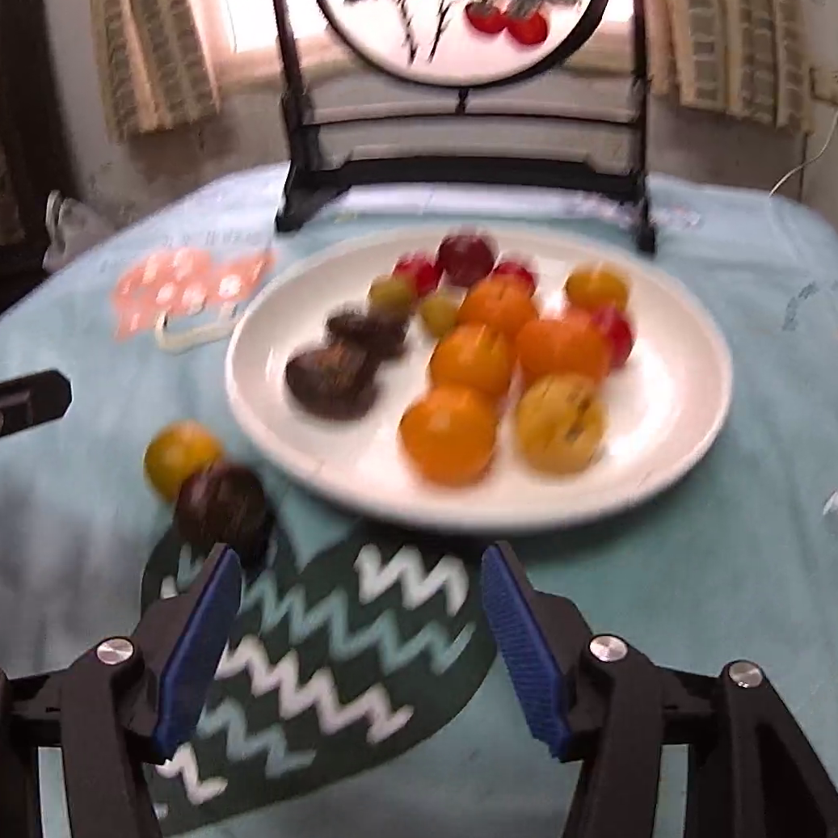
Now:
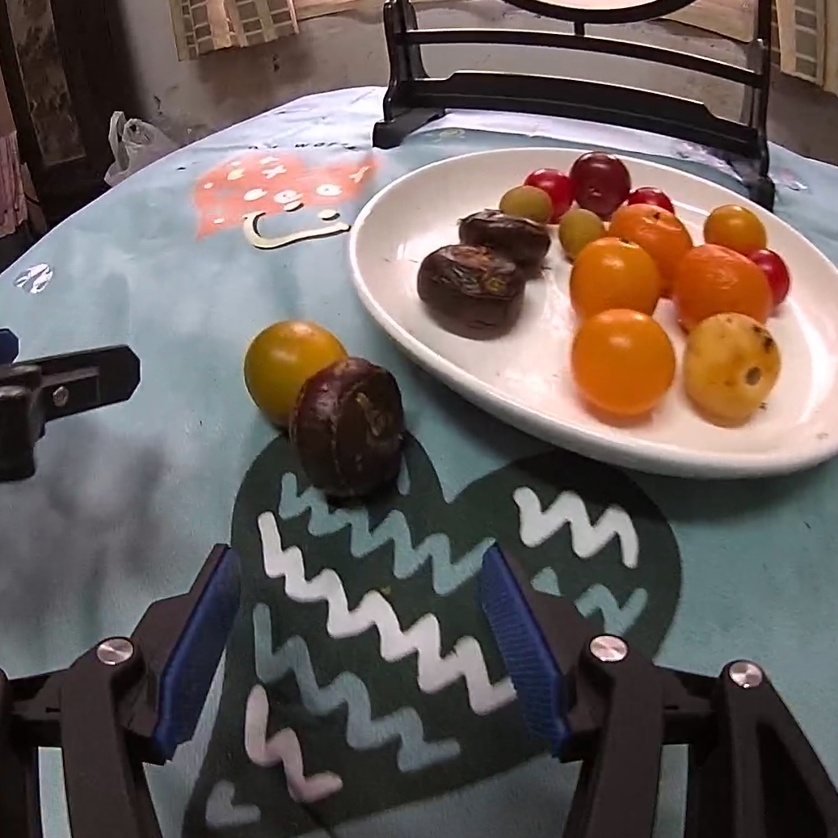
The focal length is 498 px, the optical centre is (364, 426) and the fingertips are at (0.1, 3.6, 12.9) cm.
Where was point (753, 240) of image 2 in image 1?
[609, 296]
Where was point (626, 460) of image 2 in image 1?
[445, 527]
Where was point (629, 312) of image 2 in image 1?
[456, 393]
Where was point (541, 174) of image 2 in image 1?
[411, 257]
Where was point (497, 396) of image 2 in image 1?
[333, 484]
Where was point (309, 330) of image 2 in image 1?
[192, 433]
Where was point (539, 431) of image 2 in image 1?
[367, 511]
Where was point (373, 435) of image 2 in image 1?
[235, 522]
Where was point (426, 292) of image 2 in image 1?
[290, 390]
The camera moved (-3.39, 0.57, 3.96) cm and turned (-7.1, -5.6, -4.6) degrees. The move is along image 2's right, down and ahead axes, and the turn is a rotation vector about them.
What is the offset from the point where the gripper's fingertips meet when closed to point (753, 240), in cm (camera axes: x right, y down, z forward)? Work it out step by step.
Match in image 1: (609, 296)
Lens distortion: too large to triangulate
Estimated depth: about 18.2 cm
Right of the camera: about 19.8 cm
Down from the camera: about -9.5 cm
From the fingertips = (right, down, depth) - fingertips = (19.8, -9.5, 18.2) - (0.1, 3.6, 12.9) = (19.7, -13.1, 5.3) cm
Between the fingers? no
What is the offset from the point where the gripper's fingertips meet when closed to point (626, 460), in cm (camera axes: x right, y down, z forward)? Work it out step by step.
Match in image 1: (445, 527)
Lens distortion: too large to triangulate
Estimated depth: about 12.0 cm
Right of the camera: about 7.0 cm
Down from the camera: about 0.9 cm
From the fingertips = (right, down, depth) - fingertips = (7.0, 0.9, 12.0) - (0.1, 3.6, 12.9) = (6.9, -2.7, -0.9) cm
Between the fingers? no
